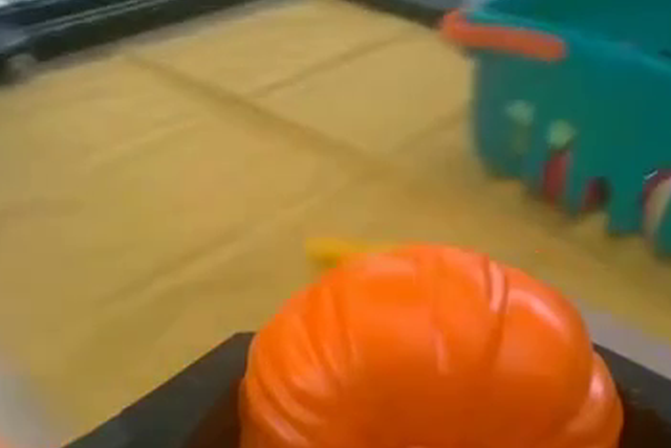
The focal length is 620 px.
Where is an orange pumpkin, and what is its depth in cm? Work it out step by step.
Location: (423, 424)
Edge pixels: (241, 424), (622, 424)
Size in the image = 622 - 241 = 381 px
Real size ~ 5.0 cm
Distance = focal length * real size / size in the image = 620 * 5.0 / 381 = 8.1 cm
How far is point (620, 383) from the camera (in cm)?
8.6
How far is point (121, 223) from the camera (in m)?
0.32
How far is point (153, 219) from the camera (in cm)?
32.2
